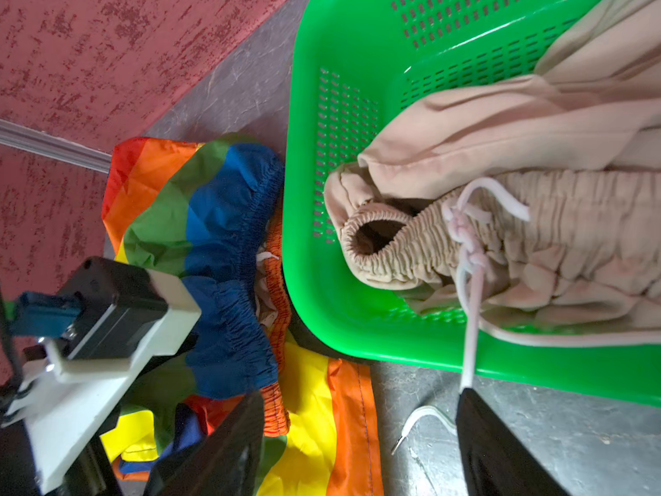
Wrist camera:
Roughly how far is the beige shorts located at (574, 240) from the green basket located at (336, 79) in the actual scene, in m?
0.204 m

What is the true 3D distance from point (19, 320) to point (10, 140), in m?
0.823 m

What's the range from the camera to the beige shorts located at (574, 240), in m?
0.111 m

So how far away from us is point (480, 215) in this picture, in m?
0.131 m

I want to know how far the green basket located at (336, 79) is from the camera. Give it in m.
0.238 m

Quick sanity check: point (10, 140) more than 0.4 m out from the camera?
yes

